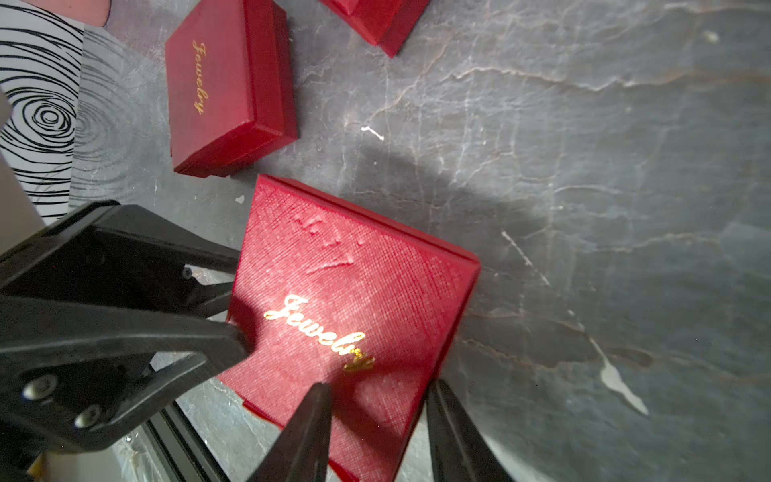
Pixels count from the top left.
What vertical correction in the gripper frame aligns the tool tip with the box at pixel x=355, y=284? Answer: up by 0.034 metres
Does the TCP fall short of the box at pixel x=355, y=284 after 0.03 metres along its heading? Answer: no
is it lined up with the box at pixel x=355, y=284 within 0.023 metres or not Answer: no
